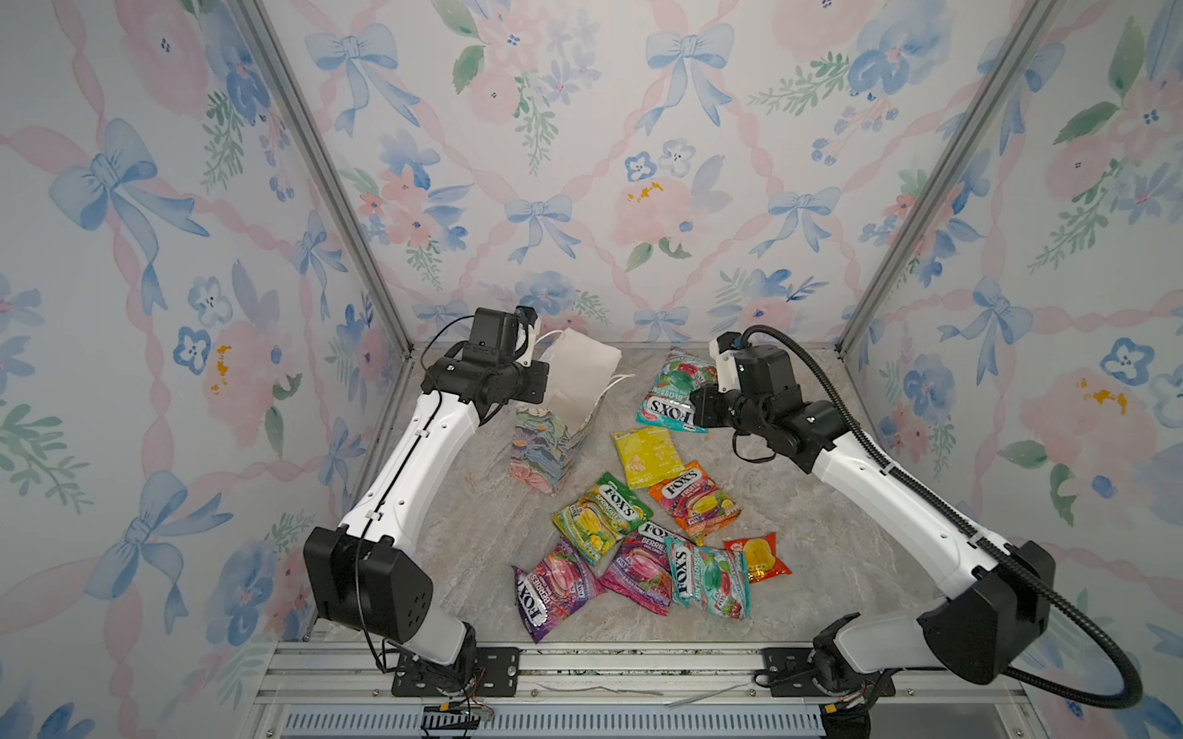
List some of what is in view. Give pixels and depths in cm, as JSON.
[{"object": "green Fox's lemon bag", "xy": [594, 526], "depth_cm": 88.3}]
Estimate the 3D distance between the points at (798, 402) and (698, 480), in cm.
39.4
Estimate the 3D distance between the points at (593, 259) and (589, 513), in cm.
57.3
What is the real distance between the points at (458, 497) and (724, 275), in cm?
79.4
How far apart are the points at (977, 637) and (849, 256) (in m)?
0.878
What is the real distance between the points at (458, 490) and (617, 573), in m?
0.373
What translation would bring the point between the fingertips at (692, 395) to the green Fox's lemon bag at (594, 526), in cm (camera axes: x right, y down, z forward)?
-17.2, 25.1, 7.9
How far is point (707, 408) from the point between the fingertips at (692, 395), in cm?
10.8
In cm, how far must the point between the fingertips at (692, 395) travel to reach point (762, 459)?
17.9
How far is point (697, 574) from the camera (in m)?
0.810
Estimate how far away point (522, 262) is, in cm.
108.2
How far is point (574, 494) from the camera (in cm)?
95.9
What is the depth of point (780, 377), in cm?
58.5
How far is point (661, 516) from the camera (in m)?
0.932
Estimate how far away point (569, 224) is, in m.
1.007
